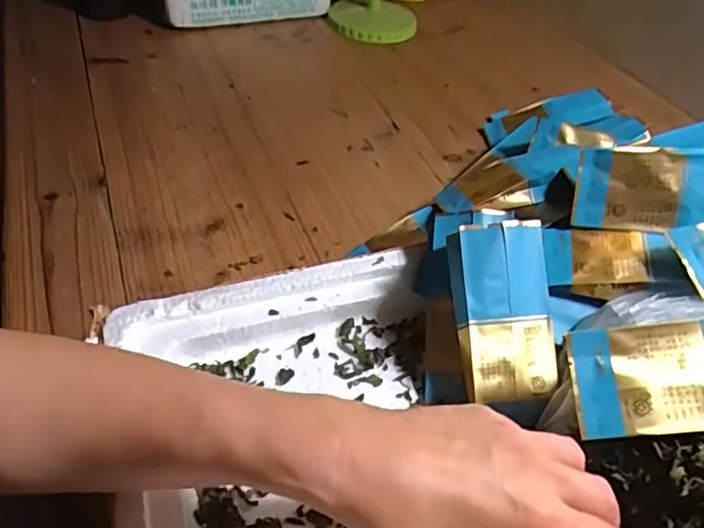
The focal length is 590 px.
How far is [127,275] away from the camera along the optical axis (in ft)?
1.520

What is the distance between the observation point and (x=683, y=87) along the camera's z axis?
983 mm

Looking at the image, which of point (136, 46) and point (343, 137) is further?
point (136, 46)

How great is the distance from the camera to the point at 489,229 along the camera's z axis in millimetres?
359

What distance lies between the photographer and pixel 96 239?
1.613 feet

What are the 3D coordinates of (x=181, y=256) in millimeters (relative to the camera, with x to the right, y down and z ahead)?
(-135, -6, 473)

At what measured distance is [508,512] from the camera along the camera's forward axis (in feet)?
0.742

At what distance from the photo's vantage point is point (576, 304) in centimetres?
38.9

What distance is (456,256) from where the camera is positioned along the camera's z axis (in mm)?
372

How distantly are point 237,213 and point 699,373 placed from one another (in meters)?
0.382

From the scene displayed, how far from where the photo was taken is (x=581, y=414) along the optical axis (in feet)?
0.990

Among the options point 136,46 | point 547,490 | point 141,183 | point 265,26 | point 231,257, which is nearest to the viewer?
point 547,490

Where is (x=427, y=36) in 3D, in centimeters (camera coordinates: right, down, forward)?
(10.9, -32.6, 83.7)

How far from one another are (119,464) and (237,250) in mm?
255

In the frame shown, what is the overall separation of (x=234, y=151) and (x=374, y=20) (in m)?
0.342

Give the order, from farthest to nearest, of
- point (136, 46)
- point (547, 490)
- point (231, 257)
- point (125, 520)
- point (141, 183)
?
1. point (136, 46)
2. point (141, 183)
3. point (231, 257)
4. point (125, 520)
5. point (547, 490)

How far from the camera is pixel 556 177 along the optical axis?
456 millimetres

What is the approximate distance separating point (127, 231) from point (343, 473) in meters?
0.341

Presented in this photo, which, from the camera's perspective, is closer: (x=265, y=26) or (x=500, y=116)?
(x=500, y=116)

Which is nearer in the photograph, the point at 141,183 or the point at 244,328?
the point at 244,328

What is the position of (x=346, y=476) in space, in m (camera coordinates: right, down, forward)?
(-0.002, 0.082, 0.227)

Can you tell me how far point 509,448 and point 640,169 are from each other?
0.242 m

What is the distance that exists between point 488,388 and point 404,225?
0.611 feet
